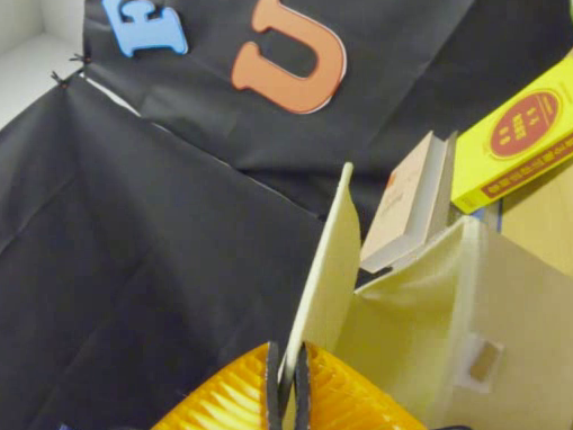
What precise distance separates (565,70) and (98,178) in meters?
1.22

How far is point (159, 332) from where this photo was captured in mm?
927

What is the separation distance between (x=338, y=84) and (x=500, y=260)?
728 mm

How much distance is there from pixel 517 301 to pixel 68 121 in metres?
1.36

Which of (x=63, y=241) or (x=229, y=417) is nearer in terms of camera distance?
(x=229, y=417)

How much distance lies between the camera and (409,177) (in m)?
0.65

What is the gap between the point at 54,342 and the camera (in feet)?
2.63

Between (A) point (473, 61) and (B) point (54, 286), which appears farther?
(B) point (54, 286)

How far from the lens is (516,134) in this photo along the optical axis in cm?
42.8

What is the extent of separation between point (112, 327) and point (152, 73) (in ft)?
2.96

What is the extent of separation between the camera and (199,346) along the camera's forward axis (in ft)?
3.11

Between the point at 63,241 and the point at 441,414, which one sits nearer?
the point at 441,414

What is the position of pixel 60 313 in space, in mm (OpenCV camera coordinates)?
(-641, 337, 847)

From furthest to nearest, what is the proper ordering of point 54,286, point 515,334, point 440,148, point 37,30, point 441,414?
point 37,30
point 54,286
point 440,148
point 515,334
point 441,414

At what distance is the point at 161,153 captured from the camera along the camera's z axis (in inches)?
44.32

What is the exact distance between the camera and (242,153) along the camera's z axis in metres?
1.12

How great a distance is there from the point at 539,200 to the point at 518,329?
0.29 metres

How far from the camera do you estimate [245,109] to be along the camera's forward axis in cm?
100.6

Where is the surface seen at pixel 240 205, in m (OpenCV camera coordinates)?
(-0.144, -0.033, 1.125)

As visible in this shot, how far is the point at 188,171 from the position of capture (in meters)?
1.13

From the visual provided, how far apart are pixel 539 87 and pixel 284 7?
1.975 ft

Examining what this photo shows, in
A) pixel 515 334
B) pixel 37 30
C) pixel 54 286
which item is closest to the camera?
pixel 515 334

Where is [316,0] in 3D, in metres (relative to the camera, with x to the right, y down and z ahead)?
(0.064, -0.544, 0.671)
